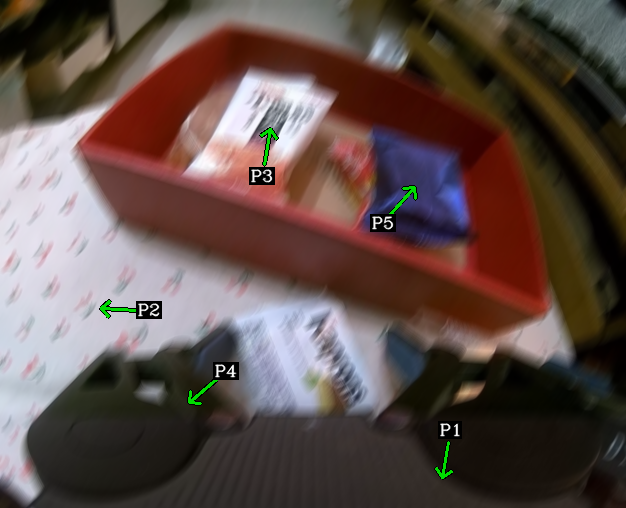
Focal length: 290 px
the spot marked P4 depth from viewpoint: 6.6 cm
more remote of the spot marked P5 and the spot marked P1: The spot marked P5
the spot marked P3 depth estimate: 16.1 cm
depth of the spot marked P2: 14.0 cm
